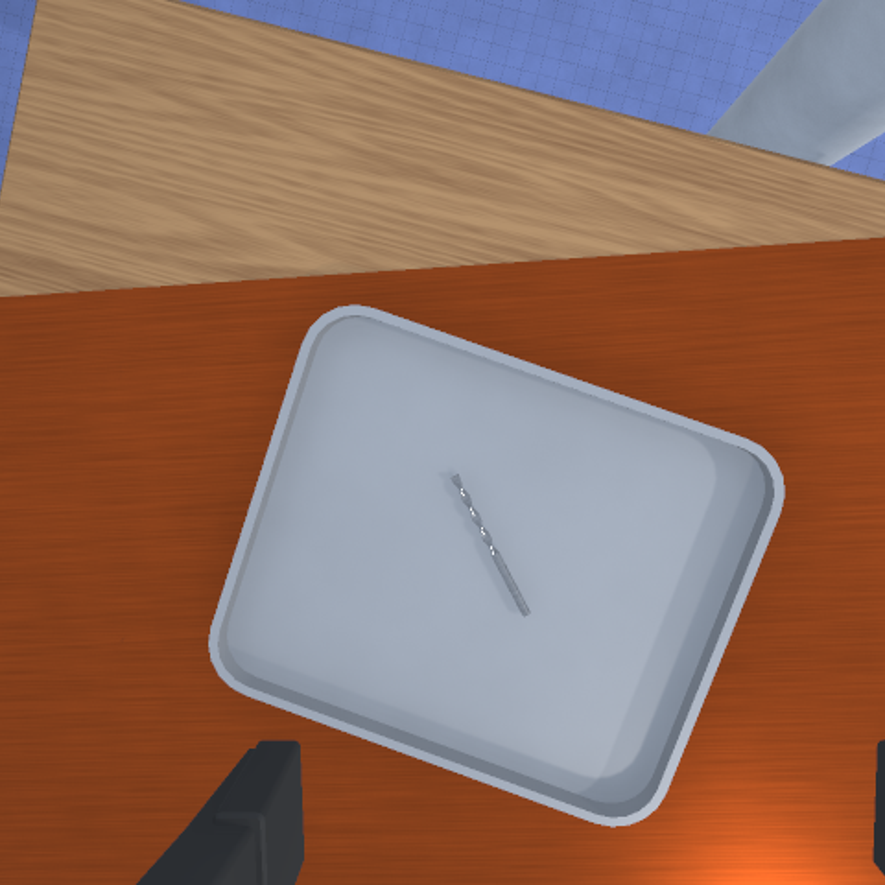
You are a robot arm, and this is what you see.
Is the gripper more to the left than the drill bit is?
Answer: No.
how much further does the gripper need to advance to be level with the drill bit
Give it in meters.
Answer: 0.163
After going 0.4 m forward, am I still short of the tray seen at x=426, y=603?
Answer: No.
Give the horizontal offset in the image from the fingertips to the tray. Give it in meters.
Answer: 0.037 to the left
